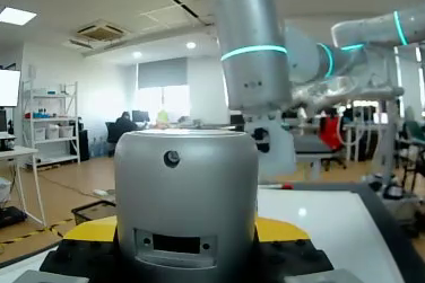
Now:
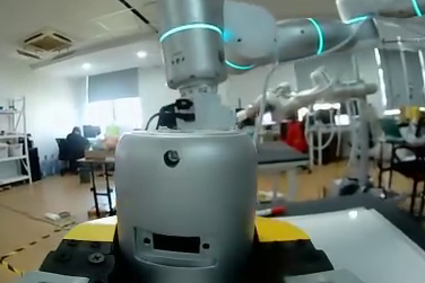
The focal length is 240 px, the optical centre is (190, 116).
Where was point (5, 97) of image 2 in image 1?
[57, 83]
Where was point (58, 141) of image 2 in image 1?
[107, 124]
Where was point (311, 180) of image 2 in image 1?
[344, 176]
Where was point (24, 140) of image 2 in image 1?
[75, 122]
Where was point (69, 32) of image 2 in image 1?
[121, 24]
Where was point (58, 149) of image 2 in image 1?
[107, 132]
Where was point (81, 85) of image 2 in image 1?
[132, 72]
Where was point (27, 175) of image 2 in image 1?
[76, 155]
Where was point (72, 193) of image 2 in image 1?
hidden
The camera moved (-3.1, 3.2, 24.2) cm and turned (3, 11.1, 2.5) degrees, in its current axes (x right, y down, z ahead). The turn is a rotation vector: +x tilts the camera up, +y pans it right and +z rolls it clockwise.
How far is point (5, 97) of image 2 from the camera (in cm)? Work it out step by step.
In image 1: (57, 83)
Lens distortion: too large to triangulate
Depth: about 375.9 cm
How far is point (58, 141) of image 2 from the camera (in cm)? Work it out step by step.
In image 1: (107, 124)
Lens distortion: too large to triangulate
Depth: about 479.7 cm
